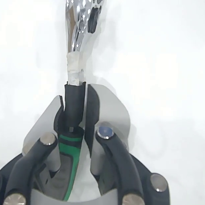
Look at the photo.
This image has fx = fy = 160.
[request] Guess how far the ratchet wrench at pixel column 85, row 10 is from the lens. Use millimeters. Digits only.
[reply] 93
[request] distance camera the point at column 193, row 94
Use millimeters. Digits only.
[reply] 134
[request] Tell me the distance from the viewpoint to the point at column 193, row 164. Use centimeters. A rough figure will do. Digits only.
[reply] 15
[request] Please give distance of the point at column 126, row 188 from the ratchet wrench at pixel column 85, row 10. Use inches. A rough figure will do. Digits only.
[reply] 4
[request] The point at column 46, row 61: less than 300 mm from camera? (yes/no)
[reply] Yes.
